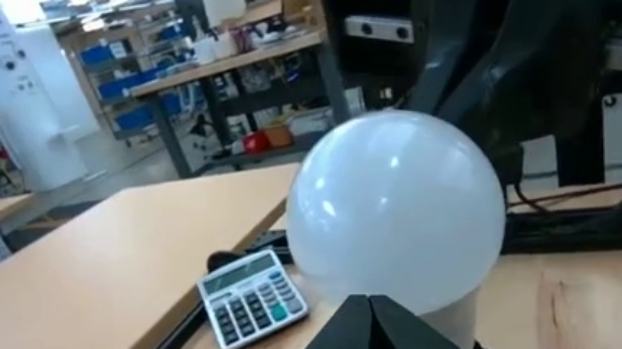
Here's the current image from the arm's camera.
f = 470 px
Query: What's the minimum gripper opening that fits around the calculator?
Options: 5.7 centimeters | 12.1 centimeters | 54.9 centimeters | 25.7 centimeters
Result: 12.1 centimeters
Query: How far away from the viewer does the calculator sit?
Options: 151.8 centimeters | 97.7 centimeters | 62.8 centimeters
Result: 62.8 centimeters
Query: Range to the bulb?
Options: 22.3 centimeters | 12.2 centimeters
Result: 12.2 centimeters
